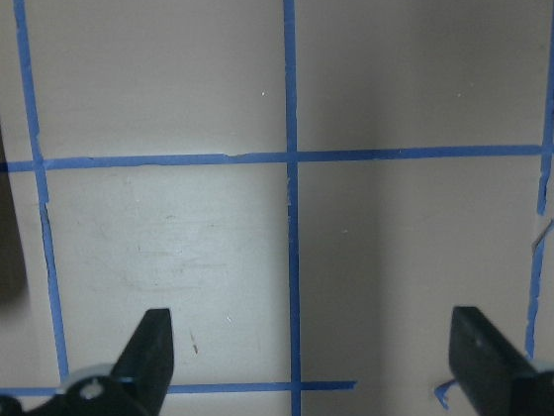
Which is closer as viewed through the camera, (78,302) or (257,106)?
(257,106)

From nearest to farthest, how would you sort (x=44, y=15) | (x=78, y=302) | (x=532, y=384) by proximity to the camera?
(x=532, y=384) < (x=44, y=15) < (x=78, y=302)

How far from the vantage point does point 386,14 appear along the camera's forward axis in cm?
41.3

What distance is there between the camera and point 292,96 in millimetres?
423

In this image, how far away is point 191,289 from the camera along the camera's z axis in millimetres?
451

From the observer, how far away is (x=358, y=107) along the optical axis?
425mm

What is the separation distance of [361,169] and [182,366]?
26.6 cm

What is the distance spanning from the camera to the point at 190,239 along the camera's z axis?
443 millimetres

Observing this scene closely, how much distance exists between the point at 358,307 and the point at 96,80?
329mm

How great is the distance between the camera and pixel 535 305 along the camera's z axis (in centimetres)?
45.4

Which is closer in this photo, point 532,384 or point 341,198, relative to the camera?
point 532,384

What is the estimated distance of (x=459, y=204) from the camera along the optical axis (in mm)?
439

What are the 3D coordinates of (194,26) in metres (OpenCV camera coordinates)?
(-0.074, -0.164, 0.413)

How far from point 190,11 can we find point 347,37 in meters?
0.143

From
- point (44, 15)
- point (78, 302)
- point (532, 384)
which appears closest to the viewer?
point (532, 384)

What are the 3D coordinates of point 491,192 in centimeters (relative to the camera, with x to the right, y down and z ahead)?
(20.3, -1.5, 43.7)

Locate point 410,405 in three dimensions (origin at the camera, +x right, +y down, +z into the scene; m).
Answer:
(0.136, 0.202, 0.470)

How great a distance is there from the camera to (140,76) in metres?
0.419

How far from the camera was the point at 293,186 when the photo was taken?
1.429ft

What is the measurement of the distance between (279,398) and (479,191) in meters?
0.285

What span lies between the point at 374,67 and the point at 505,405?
36.0cm

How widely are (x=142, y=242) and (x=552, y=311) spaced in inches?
16.06

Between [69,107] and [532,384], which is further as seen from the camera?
[69,107]
